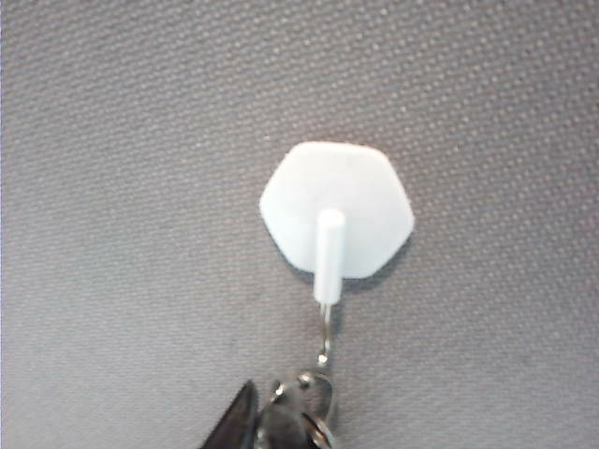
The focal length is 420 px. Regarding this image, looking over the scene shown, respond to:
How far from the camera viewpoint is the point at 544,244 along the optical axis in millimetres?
85

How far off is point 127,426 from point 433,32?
14.9 centimetres

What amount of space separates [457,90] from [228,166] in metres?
0.05

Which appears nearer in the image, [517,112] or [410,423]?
[517,112]

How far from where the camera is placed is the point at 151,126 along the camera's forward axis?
93mm

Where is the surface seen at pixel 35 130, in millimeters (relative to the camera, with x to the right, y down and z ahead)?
(-63, -22, 100)

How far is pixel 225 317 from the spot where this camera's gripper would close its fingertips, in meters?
0.03

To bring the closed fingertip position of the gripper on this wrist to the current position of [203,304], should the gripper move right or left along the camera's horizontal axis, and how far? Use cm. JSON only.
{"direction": "left", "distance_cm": 1.8}

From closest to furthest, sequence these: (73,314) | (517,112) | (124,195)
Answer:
(517,112), (124,195), (73,314)

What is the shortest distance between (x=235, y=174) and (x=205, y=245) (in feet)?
0.07

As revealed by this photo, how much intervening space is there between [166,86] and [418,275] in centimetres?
6.7

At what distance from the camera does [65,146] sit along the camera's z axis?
0.10 m

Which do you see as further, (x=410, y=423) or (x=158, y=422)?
(x=158, y=422)

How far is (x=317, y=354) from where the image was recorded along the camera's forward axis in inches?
4.40

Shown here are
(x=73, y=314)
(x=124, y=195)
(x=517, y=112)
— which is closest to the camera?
(x=517, y=112)

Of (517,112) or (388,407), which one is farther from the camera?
(388,407)

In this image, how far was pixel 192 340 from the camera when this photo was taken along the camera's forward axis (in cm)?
12.0

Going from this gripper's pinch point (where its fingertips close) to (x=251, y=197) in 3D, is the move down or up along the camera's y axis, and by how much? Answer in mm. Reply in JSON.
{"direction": "up", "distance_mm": 43}

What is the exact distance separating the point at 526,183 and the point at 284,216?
48 millimetres

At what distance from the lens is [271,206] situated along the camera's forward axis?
9.2 cm

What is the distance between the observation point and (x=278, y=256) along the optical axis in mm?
101

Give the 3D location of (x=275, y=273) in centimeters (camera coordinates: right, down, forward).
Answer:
(-0.7, 1.2, 10.3)

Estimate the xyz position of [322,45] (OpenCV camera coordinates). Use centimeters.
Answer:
(0.3, -3.2, 7.8)

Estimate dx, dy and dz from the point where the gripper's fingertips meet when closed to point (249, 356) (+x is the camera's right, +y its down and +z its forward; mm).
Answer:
(-6, 0, 22)

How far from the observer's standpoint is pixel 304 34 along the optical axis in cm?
7.8

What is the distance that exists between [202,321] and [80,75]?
6.6cm

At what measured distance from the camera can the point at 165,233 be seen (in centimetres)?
10.5
